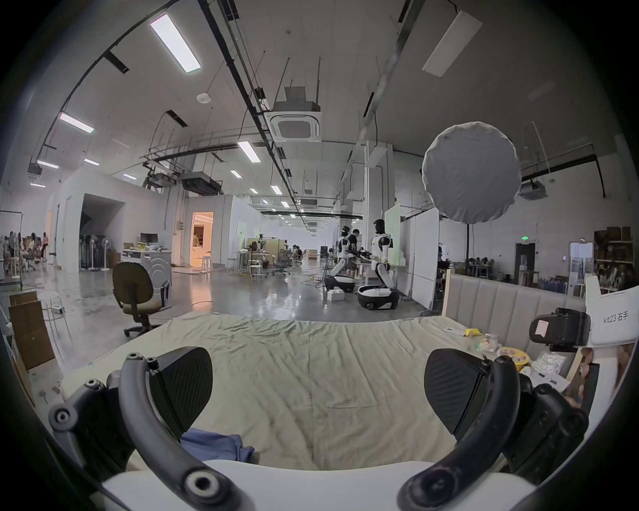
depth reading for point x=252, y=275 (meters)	5.9
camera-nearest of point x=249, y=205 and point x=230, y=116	point x=230, y=116
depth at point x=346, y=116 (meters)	4.9
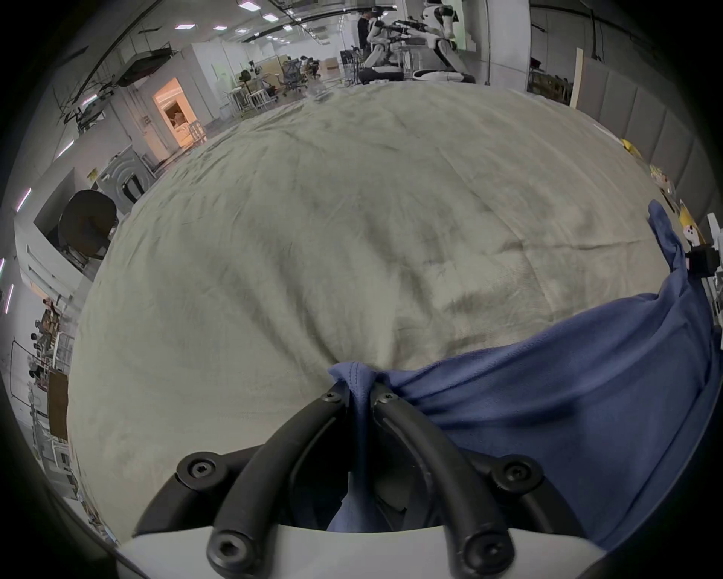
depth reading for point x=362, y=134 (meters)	0.2
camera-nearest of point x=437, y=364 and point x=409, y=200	point x=437, y=364
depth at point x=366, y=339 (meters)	0.1
